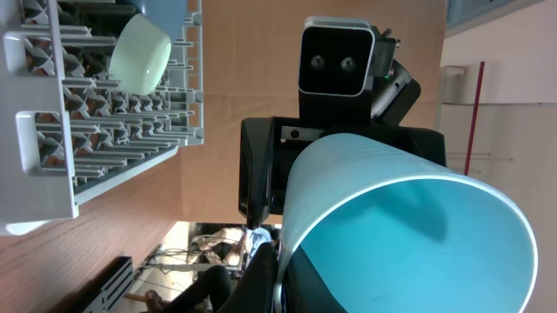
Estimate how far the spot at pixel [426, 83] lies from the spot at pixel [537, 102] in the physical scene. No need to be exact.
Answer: 2.3 meters
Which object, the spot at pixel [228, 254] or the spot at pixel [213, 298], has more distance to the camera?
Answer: the spot at pixel [228, 254]
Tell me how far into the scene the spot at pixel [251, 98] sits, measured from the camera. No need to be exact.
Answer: 0.9 meters
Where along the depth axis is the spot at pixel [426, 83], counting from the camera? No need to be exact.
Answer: 0.8 meters
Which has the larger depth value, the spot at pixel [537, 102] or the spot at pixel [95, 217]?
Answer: the spot at pixel [537, 102]
